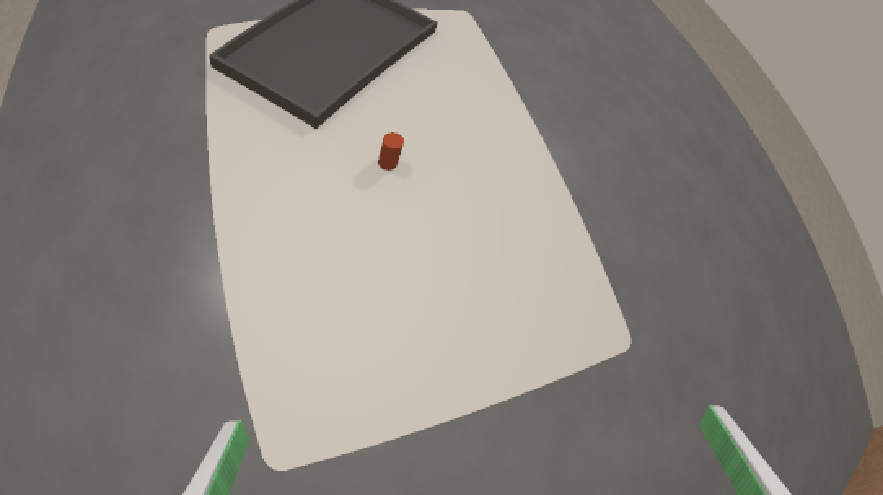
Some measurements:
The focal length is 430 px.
Am I, at my fingertips, closer than 40cm to the cap at pixel (390, 150)? Yes or no? Answer: Yes.
Operator check: the tray at pixel (321, 52) left or right of TCP? Tell me briefly. Answer: The tray at pixel (321, 52)? left.
Is the surface at (504, 80) left or right of the robot hand? Answer in a sentence. Answer: I'm going with right.
How far should the hand move laterally to line up with the surface at (127, 306), in cm? Tell me briefly. Answer: About 23.6cm to the left, I think.
In this image, is the surface at (318, 194) less than 50cm from the tips of the fingers? Yes or no? Answer: Yes.
